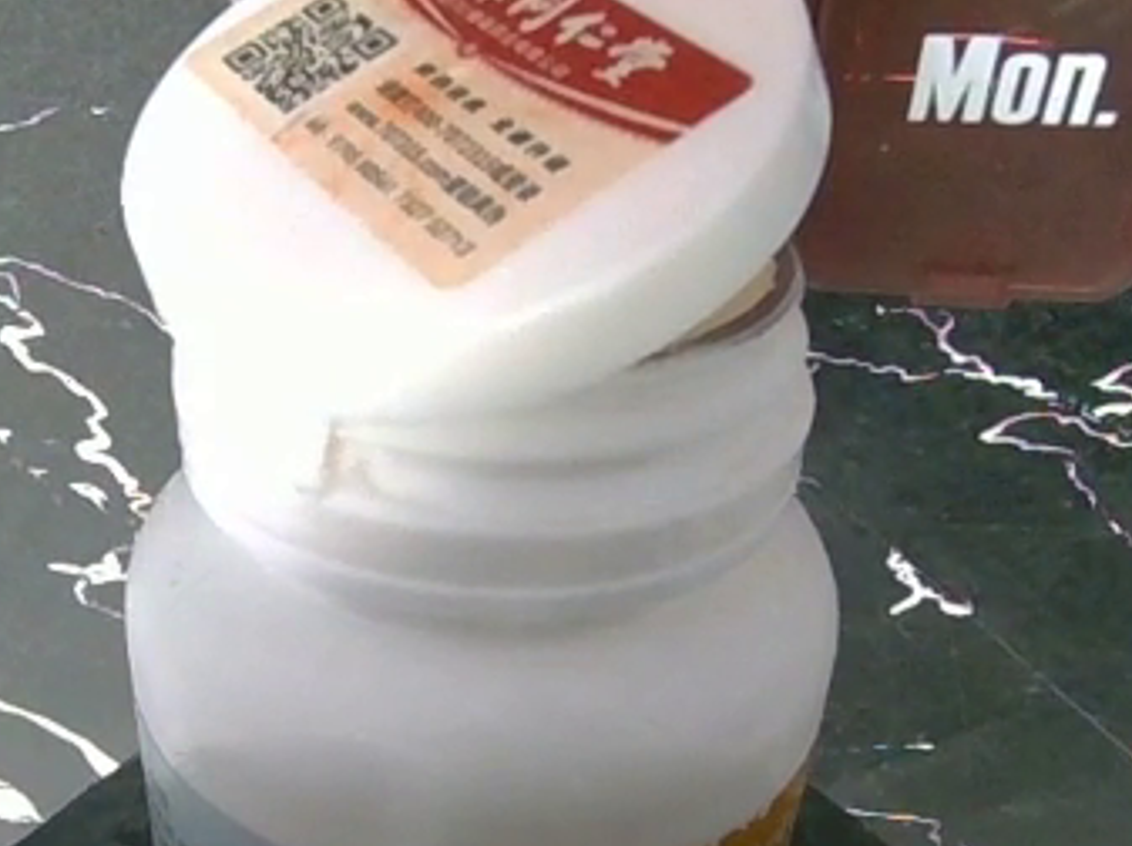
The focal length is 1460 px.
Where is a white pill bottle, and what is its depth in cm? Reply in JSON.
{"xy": [485, 595], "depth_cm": 8.0}
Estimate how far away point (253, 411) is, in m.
0.078
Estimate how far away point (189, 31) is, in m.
0.132
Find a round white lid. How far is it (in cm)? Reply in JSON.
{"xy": [418, 68], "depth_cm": 8.0}
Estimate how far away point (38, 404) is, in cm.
17.2
